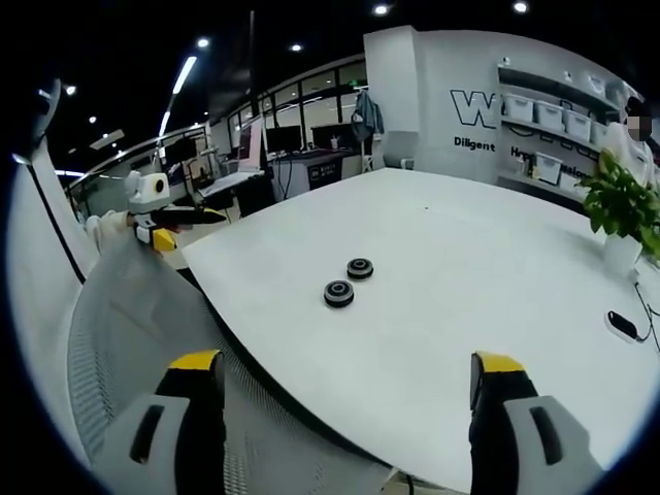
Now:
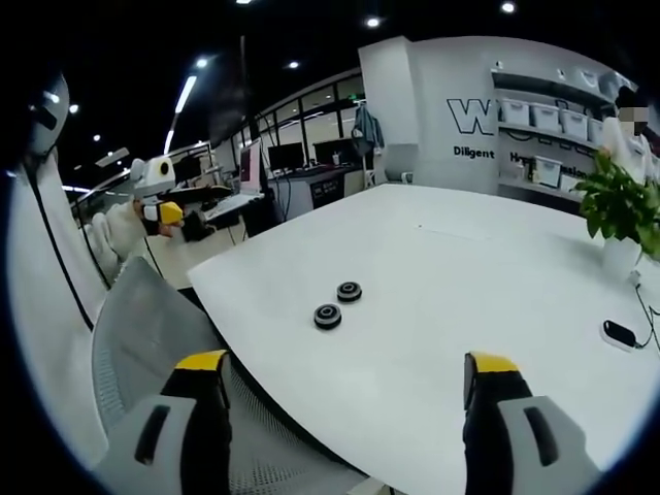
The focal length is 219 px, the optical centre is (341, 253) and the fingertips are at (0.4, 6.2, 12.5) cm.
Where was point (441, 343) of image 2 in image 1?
[451, 328]
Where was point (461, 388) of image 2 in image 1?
[468, 386]
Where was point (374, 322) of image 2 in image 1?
[386, 302]
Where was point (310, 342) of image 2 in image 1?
[319, 321]
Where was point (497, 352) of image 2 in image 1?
[503, 351]
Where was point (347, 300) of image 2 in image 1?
[357, 277]
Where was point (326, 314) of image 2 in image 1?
[337, 290]
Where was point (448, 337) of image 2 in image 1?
[457, 322]
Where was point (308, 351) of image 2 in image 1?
[318, 331]
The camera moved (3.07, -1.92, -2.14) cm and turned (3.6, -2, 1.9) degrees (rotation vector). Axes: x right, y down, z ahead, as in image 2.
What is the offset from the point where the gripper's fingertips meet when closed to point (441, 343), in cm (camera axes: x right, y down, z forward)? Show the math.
In image 1: (451, 328)
Lens distortion: too large to triangulate
Depth by eye ≈ 26.1 cm
Right of the camera ≈ 13.9 cm
Down from the camera ≈ 12.6 cm
Offset = (right, down, depth) - fingertips = (13.9, 12.6, 26.1) - (0.4, 6.2, 12.5) = (13.5, 6.4, 13.6) cm
Is that point where the fingertips would close? no
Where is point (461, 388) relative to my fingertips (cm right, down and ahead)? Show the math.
In image 1: (468, 386)
Lens distortion: too large to triangulate
Depth by eye ≈ 19.4 cm
Right of the camera ≈ 14.3 cm
Down from the camera ≈ 16.1 cm
Offset = (right, down, depth) - fingertips = (14.3, 16.1, 19.4) - (0.4, 6.2, 12.5) = (13.9, 9.9, 6.9) cm
Is that point where the fingertips would close? no
